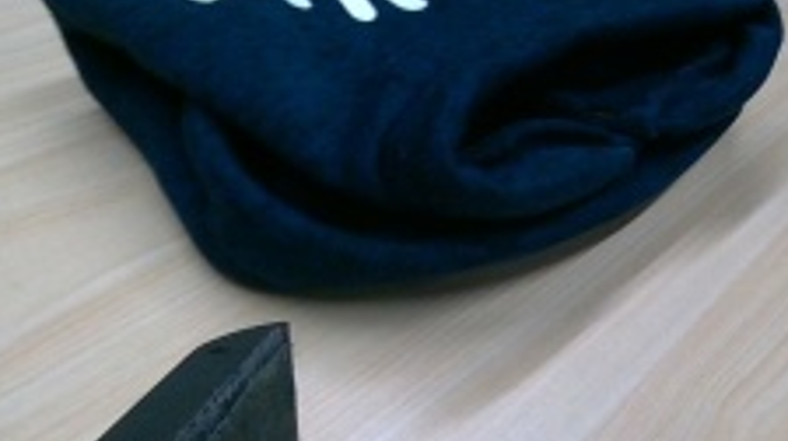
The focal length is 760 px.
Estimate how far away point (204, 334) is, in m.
0.19
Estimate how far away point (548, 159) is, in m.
0.20
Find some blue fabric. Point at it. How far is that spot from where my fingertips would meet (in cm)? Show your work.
Where the fingertips would meet: pixel (569, 372), depth ≈ 11.4 cm
Blue fabric: pixel (415, 85), depth ≈ 19.9 cm
Ahead = object depth - fingertip depth = 19.9 - 11.4 = 8.5 cm
Right of the fingertips ≈ -3.3 cm
Down from the fingertips ≈ -7.0 cm
Distance = sqrt(ahead^2 + right^2 + down^2) = sqrt(8.5^2 + (-3.3)^2 + (-7.0)^2) = 11.5 cm
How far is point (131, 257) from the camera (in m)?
0.21
